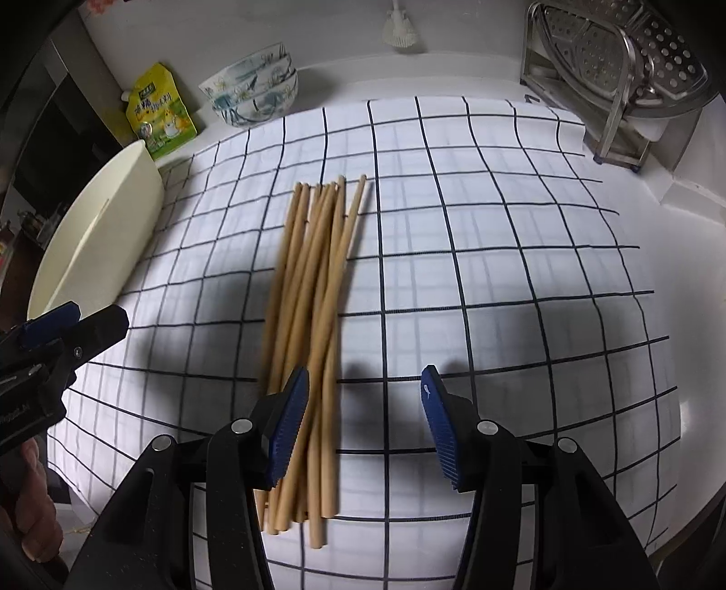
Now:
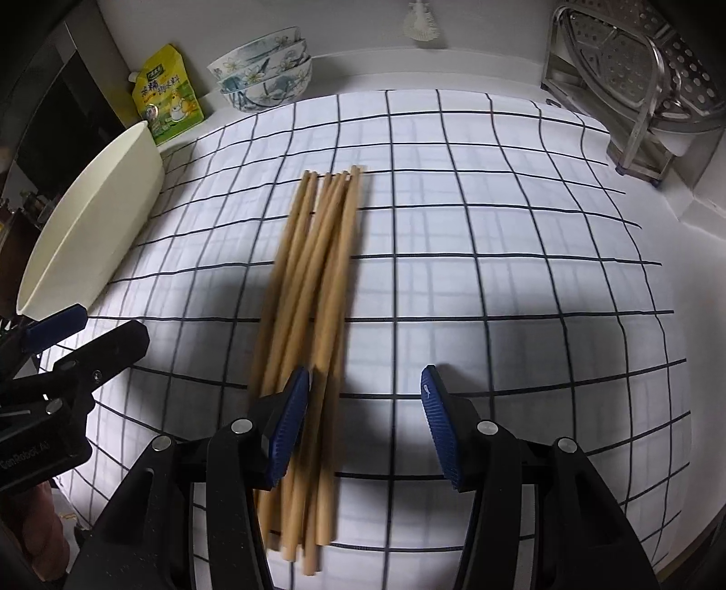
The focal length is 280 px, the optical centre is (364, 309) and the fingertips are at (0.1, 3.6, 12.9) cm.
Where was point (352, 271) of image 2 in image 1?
[344, 272]
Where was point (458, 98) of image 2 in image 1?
[436, 104]
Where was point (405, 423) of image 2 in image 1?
[396, 403]
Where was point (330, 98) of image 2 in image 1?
[316, 111]
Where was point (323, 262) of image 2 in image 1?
[318, 266]
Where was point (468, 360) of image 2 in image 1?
[449, 345]
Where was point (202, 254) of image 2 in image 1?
[208, 264]
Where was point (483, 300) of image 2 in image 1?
[461, 291]
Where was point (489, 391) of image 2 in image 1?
[469, 371]
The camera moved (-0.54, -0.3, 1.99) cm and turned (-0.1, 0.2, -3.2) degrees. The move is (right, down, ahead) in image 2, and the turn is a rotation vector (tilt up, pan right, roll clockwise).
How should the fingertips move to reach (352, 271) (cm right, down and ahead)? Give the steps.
Match in image 1: (344, 272)
Lens distortion: small
With the camera's turn undone = (344, 272) rotated by (0.1, -0.2, 3.2) degrees = (345, 270)
Disparity in x = 345 - 352 = -7 px, too small to triangulate
Estimated depth ≈ 15.6 cm
Right of the camera = (x - centre x) · depth / focal length = (352 - 364) · 15.6 / 280 = -0.7 cm
Down from the camera = (y - centre y) · depth / focal length = (271 - 309) · 15.6 / 280 = -2.1 cm
Offset = (right, down, depth) - fingertips = (-0.7, -2.1, 15.6) - (0.1, 3.6, 12.9) = (-0.8, -5.7, 2.7) cm
Is that point where the fingertips would close? no
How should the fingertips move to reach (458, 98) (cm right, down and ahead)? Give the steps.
Match in image 1: (436, 104)
Lens distortion: too large to triangulate
Estimated depth ≈ 18.6 cm
Right of the camera ≈ 8.4 cm
Down from the camera ≈ -18.8 cm
Offset = (right, down, depth) - fingertips = (8.4, -18.8, 18.6) - (0.1, 3.6, 12.9) = (8.3, -22.4, 5.7) cm
Is that point where the fingertips would close? no
